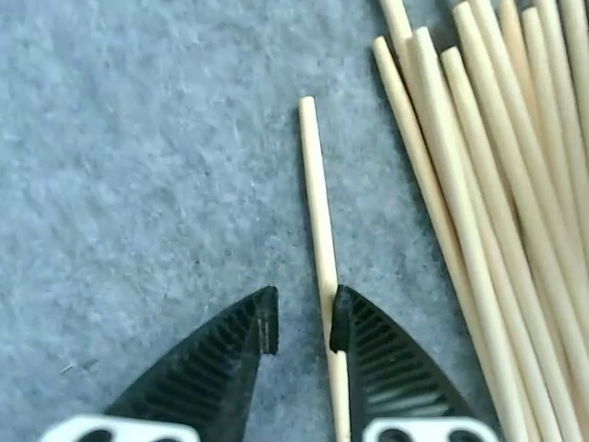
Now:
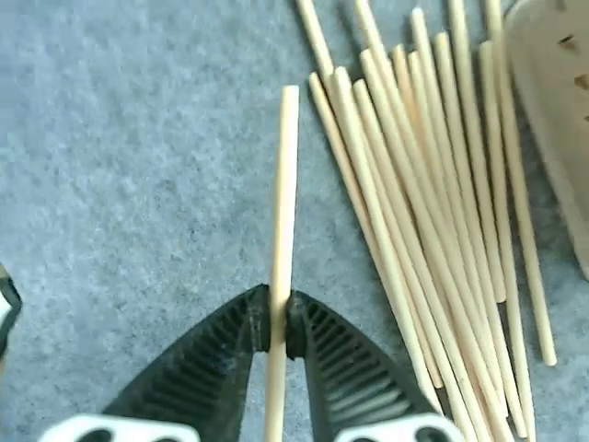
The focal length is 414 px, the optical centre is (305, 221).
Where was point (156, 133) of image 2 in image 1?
[148, 121]
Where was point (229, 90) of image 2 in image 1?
[255, 59]
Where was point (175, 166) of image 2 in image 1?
[173, 167]
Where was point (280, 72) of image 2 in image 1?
[331, 34]
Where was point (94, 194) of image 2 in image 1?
[55, 206]
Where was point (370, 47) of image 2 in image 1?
[469, 0]
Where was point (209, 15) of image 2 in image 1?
out of view
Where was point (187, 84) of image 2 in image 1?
[193, 50]
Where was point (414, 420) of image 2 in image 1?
on the gripper
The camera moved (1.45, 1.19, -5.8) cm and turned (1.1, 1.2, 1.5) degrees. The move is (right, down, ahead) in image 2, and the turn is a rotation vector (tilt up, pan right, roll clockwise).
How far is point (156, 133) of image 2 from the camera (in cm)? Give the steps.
In image 1: (148, 121)
Lens distortion: small
Corrected for the turn = (148, 121) rotated by (-1.1, -1.2, -1.5) degrees = (136, 133)
Parallax in x = 136 - 156 = -20 px
Pixels from centre = 136 - 305 = -169 px
Depth = (focal length * move right - pixels from centre * move ahead) / parallax = (414 * 1.45 - (-169) * (-5.8)) / (-20) = (600.3 - 980.2) / (-20) = -379.9 / (-20) = 19.0 cm
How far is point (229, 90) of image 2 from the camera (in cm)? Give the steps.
In image 1: (255, 59)
Lens distortion: small
Corrected for the turn = (255, 59) rotated by (-1.1, -1.2, -1.5) degrees = (242, 69)
Parallax in y = 69 - 90 = -21 px
Pixels from centre = 69 - 221 = -152 px
Depth = (focal length * move down - pixels from centre * move ahead) / parallax = (414 * 1.19 - (-152) * (-5.8)) / (-21) = (492.66 - 881.6) / (-21) = -388.94 / (-21) = 18.5 cm
